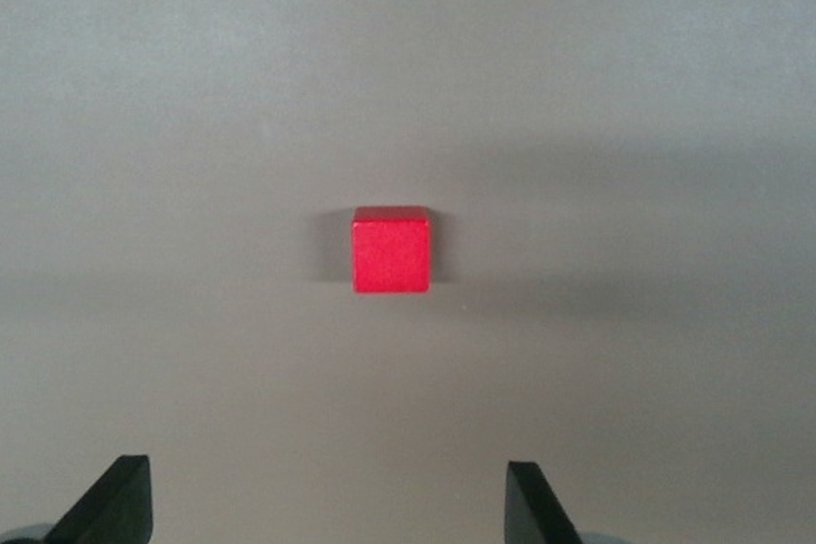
**Question:** Should the hand be moved left or right to match up with the red block at [390, 235]?
**Answer:** right

**Question:** How far must the end effector move forward until its tips are level with the red block at [390, 235]?
**Answer:** 231mm

**Question:** What is the vertical displacement of the red block at [390, 235] from the gripper axis in the gripper's own frame?
**Answer:** 64mm up

